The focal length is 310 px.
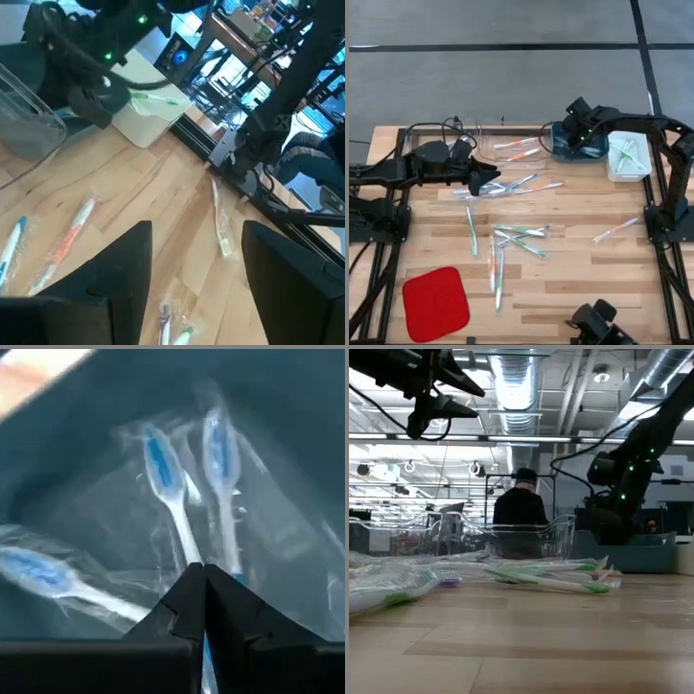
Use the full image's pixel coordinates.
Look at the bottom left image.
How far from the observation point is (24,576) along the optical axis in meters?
0.14

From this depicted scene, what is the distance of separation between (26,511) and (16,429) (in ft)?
0.12

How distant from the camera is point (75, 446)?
0.14 meters

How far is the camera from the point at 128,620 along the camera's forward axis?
131 millimetres

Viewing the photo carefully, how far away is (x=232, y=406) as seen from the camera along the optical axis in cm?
13.3

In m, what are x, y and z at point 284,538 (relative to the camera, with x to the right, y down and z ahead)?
(0.047, 0.007, 0.130)

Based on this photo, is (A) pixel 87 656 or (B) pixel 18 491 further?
(B) pixel 18 491

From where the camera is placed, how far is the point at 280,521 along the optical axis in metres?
0.13

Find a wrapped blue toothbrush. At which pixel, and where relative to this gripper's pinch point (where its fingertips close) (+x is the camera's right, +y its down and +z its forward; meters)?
(176, 506), offset (-0.009, -0.025, 0.024)

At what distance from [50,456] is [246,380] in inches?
3.60

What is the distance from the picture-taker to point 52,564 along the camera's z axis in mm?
134

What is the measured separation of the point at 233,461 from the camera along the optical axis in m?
0.13

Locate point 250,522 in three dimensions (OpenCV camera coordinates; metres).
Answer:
(0.033, 0.001, 0.131)

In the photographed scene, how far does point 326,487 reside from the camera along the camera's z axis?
13.0 cm

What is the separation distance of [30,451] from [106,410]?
0.04 metres

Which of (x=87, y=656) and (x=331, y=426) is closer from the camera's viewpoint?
(x=87, y=656)

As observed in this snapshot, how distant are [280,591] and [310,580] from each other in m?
0.01
